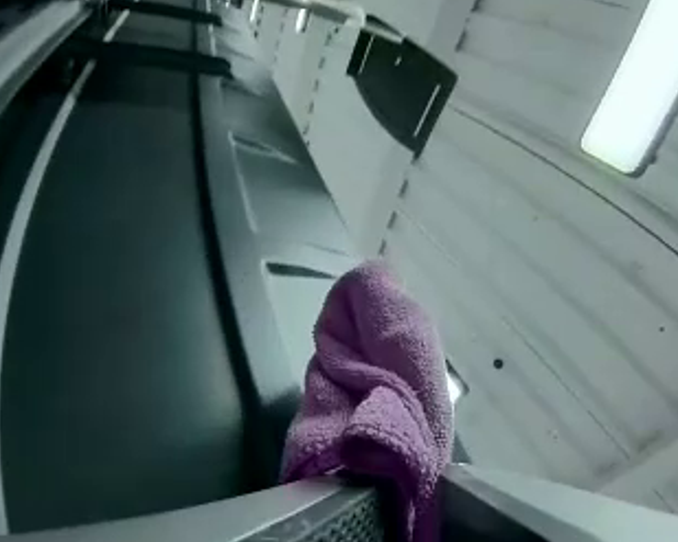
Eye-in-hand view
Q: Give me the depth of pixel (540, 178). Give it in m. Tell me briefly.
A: Measured from the camera, pixel (540, 178) is 1.268 meters away.
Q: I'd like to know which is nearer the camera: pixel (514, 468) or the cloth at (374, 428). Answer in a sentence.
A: Of pixel (514, 468) and the cloth at (374, 428), the shallower in depth is the cloth at (374, 428).
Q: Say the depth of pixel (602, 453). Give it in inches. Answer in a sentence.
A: In this image, the depth of pixel (602, 453) is roughly 40.0 inches.
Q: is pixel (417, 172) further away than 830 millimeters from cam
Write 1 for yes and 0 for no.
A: 1
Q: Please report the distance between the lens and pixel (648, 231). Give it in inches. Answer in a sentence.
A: The estimated depth of pixel (648, 231) from the camera is 34.2 inches.
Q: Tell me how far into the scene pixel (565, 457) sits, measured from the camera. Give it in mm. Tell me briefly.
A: The distance from the camera to pixel (565, 457) is 1185 millimeters.
